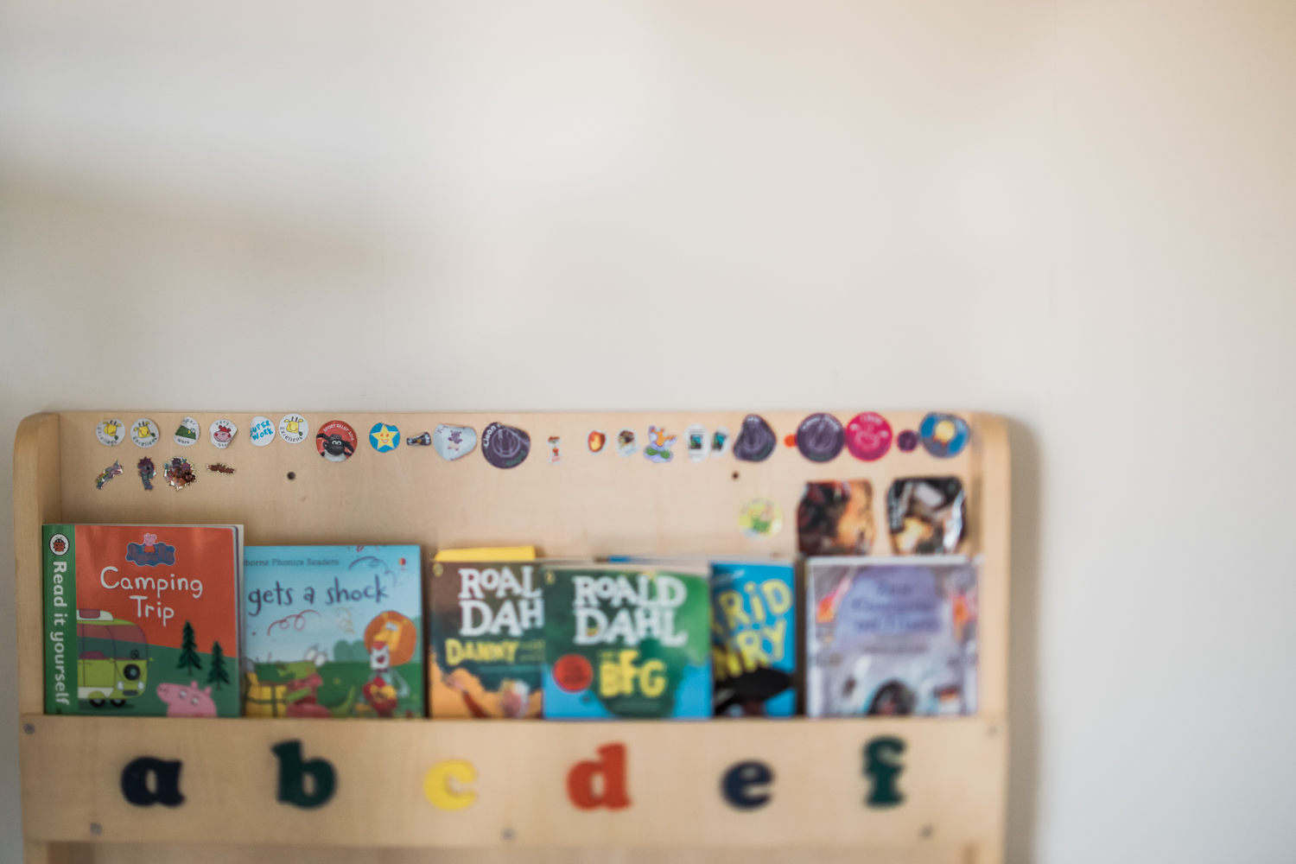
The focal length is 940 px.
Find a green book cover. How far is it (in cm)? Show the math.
Position in the image: (627, 641)
Endpoints: (544, 636), (709, 648)
Apparent span = sqrt((709 - 544)^2 + (648 - 636)^2) = 165 px
Real span ≈ 12.9 cm
Depth = focal length * real span / apparent span = 940 * 12.9 / 165 = 73.5 cm
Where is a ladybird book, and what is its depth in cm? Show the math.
Position in the image: (142, 618)
Endpoints: (44, 581), (236, 654)
Apparent span = sqrt((236 - 44)^2 + (654 - 581)^2) = 205 px
Real span ≈ 16.3 cm
Depth = focal length * real span / apparent span = 940 * 16.3 / 205 = 74.7 cm
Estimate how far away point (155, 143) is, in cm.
76.3
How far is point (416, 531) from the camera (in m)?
0.766
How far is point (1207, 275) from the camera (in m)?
0.771
